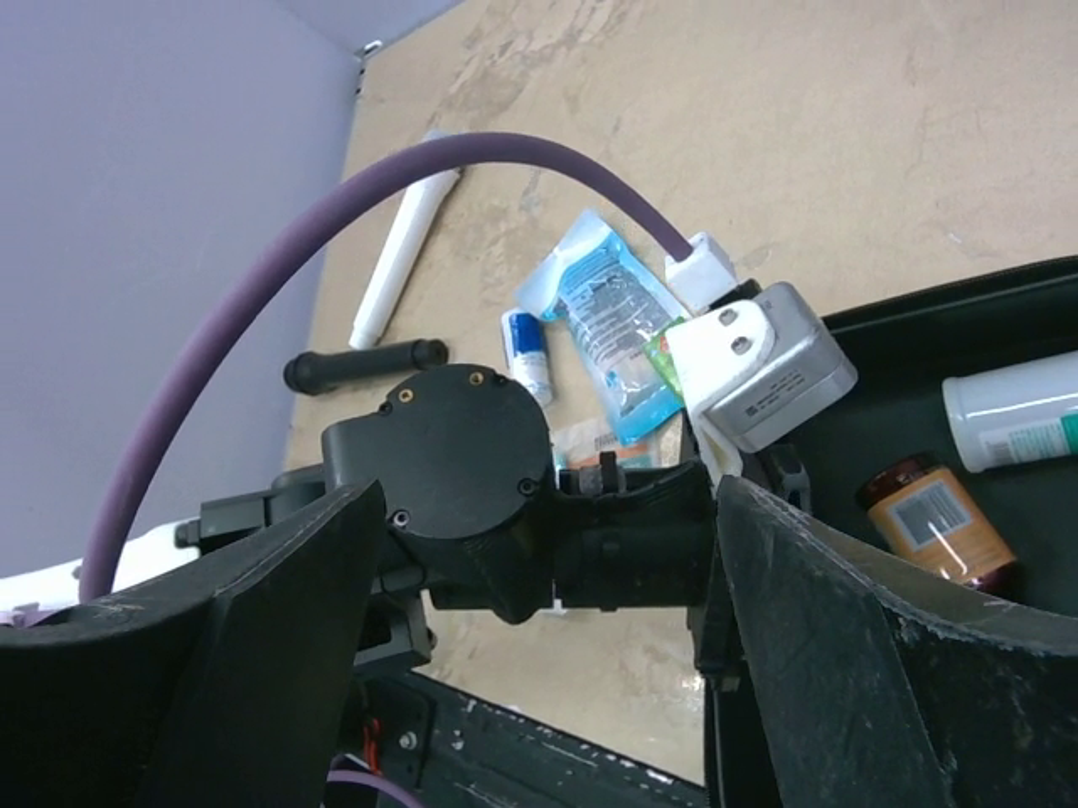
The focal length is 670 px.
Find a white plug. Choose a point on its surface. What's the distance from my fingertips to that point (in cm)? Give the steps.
Where the fingertips would meet: at (546, 494), depth: about 14.9 cm
White plug: at (704, 271), depth: about 21.9 cm
Ahead = object depth - fingertip depth = 21.9 - 14.9 = 7.0 cm
Right of the fingertips: about 5.2 cm
Down from the fingertips: about -6.5 cm
Distance = sqrt(ahead^2 + right^2 + down^2) = sqrt(7.0^2 + 5.2^2 + (-6.5)^2) = 10.9 cm
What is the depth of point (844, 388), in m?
0.206
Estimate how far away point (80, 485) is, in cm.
67.6
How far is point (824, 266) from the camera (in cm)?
40.3
